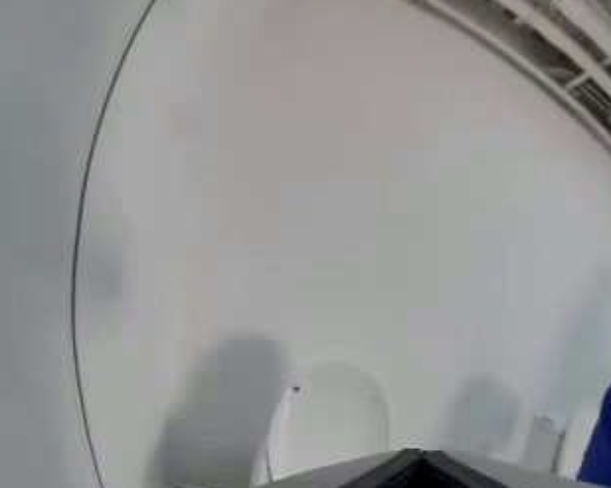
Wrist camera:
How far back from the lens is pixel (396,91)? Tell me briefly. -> Around 1.28m.
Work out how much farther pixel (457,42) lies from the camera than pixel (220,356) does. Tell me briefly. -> That's about 0.19m.
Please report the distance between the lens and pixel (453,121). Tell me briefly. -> The camera is 1.30m from pixel (453,121).
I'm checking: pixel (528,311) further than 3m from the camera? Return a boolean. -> false
